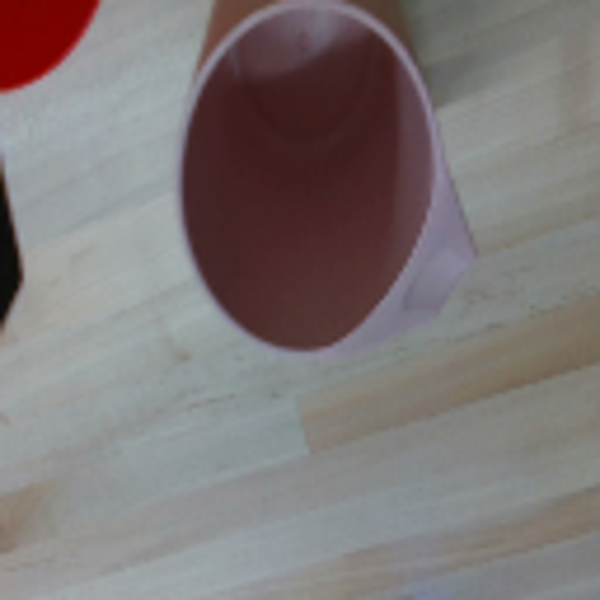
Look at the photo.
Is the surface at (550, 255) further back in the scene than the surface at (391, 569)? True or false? false
